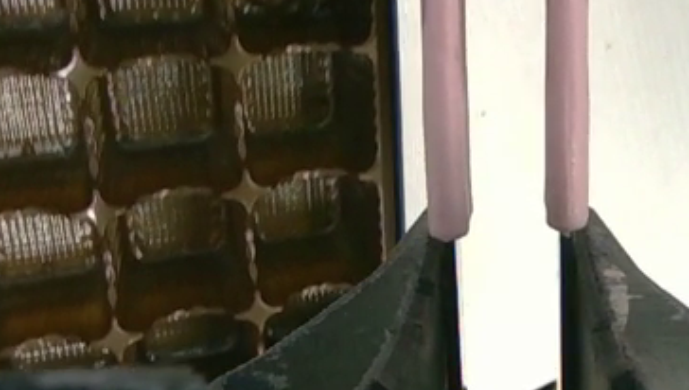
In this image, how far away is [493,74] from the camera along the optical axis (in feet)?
1.083

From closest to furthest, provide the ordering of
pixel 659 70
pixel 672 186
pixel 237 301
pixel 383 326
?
1. pixel 383 326
2. pixel 237 301
3. pixel 659 70
4. pixel 672 186

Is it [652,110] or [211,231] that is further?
[652,110]

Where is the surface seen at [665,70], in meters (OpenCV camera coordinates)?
(0.144, -0.055, 0.348)

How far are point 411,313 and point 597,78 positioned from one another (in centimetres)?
27.3

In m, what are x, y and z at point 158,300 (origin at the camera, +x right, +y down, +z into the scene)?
(-0.060, 0.034, 0.299)

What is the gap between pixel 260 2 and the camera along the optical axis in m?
0.264

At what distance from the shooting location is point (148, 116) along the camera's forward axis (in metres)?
0.287

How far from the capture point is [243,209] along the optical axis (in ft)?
0.957

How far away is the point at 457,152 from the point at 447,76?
1.2cm

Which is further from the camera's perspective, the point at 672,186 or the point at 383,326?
the point at 672,186

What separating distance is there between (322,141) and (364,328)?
19.7 cm

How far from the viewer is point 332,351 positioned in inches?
3.36

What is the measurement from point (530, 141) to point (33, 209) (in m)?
0.186

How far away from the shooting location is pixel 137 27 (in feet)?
0.902

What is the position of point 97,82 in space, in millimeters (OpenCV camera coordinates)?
(-76, -36, 277)

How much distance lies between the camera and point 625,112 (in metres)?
0.351

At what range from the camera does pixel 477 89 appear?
0.331 metres

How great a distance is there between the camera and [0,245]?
28.5 cm

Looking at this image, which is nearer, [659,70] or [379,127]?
[379,127]

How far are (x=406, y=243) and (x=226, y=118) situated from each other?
176 millimetres

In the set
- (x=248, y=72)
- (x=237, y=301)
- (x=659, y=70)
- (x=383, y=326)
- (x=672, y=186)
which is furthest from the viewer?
(x=672, y=186)

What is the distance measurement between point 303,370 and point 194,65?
0.715 ft
